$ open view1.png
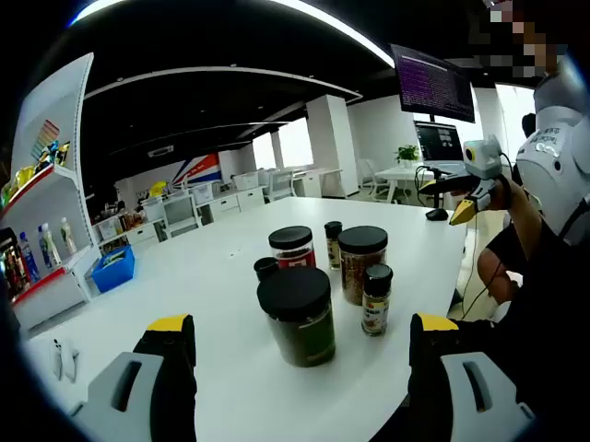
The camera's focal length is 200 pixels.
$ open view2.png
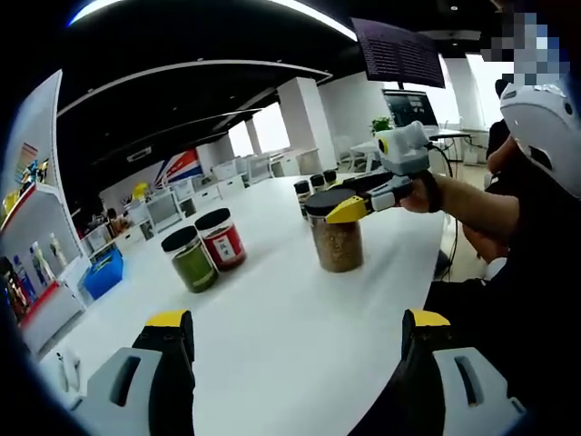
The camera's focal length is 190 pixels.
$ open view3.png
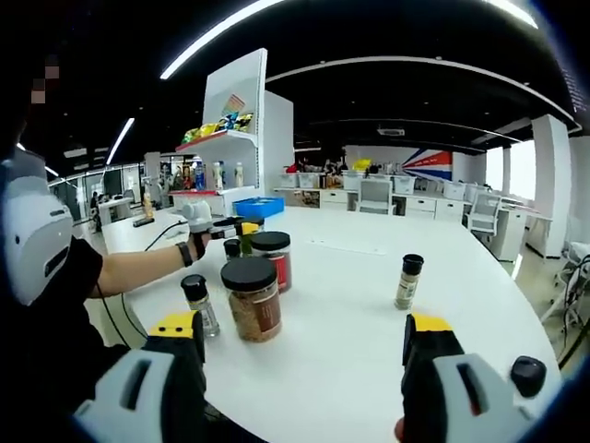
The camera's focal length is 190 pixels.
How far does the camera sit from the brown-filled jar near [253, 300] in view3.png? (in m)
Somewhere near 0.248 m.

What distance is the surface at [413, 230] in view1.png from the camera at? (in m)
Depth: 0.561 m.

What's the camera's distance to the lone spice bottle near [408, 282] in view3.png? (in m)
Maybe 0.313 m.

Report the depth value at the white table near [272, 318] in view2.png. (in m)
About 0.256 m.

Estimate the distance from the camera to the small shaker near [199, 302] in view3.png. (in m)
About 0.248 m.

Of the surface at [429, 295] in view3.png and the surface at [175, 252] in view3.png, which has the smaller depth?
The surface at [429, 295] in view3.png is nearer the lens.

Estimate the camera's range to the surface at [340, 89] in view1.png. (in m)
That's 3.625 m.

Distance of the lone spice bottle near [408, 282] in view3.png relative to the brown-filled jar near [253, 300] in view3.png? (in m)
Around 0.273 m, point to point.

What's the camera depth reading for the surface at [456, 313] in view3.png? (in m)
Its depth is about 0.275 m.

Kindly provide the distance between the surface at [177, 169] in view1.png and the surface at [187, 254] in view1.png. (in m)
About 6.829 m apart.

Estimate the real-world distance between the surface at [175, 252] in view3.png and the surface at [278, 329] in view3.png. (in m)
About 0.335 m, straight-line.

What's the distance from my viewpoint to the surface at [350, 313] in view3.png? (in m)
Its depth is about 0.338 m.

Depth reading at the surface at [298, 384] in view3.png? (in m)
It's roughly 0.192 m from the lens.

